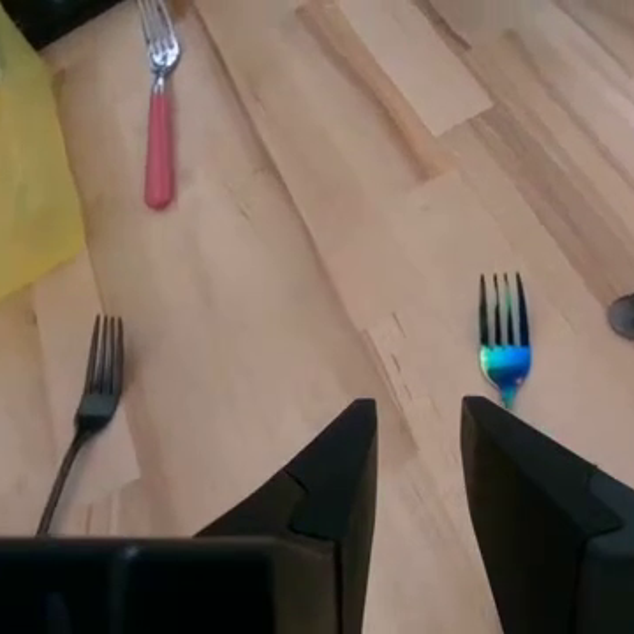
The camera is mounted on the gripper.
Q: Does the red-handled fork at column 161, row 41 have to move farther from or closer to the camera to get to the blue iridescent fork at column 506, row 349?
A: Closer
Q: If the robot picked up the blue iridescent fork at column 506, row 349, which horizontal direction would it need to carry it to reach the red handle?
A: Left
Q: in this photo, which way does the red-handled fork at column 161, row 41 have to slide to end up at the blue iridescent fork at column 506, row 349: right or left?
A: Right
